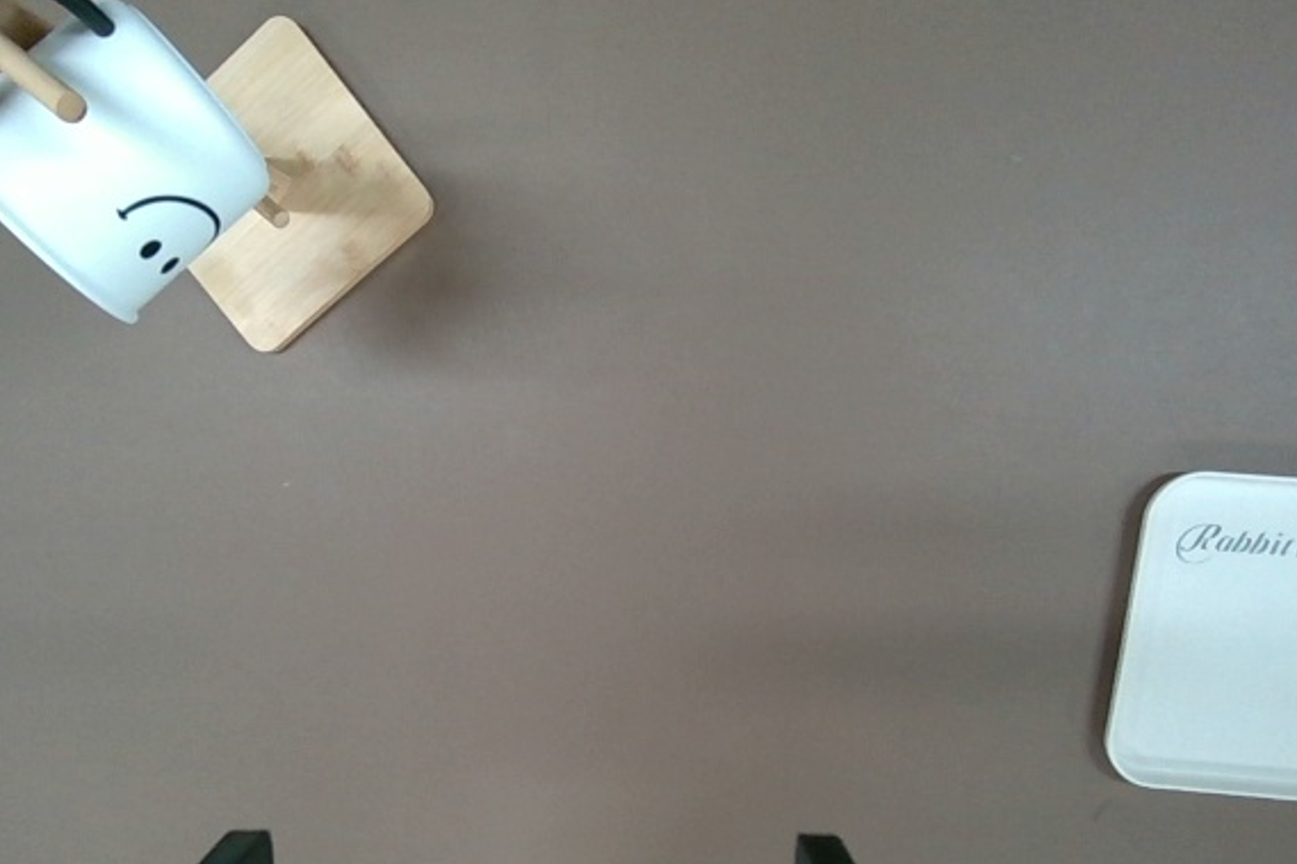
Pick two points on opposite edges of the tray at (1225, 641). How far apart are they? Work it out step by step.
True size ≈ 22.4 cm
Opposite edges: (1208, 473), (1208, 792)
Size in pixels = 792 − 473 = 319 px
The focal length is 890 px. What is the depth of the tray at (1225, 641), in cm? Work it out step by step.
Distance from the camera = focal length × true size ÷ size in pixels = 890 × 22.4 ÷ 319 = 62.5 cm
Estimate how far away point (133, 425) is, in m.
0.630
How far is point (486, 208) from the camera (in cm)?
59.0
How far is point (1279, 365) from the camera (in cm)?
57.0
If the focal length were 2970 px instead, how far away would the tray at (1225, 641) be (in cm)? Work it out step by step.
Distance from the camera = focal length × true size ÷ size in pixels = 2970 × 22.4 ÷ 319 = 208.6 cm
